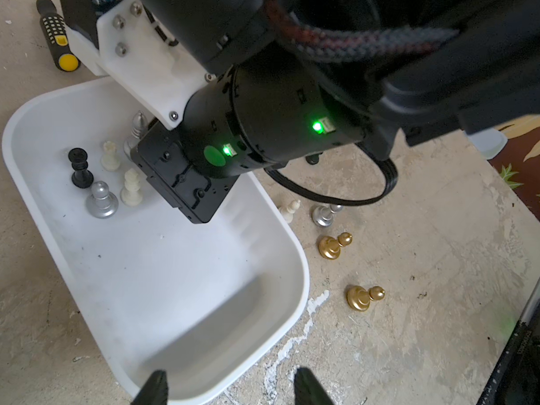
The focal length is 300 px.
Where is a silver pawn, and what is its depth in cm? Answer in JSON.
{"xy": [103, 204], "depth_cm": 26.8}
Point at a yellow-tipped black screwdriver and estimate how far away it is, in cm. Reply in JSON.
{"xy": [53, 25], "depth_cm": 31.1}
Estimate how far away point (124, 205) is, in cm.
28.3
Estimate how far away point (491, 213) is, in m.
0.468
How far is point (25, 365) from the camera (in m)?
0.217
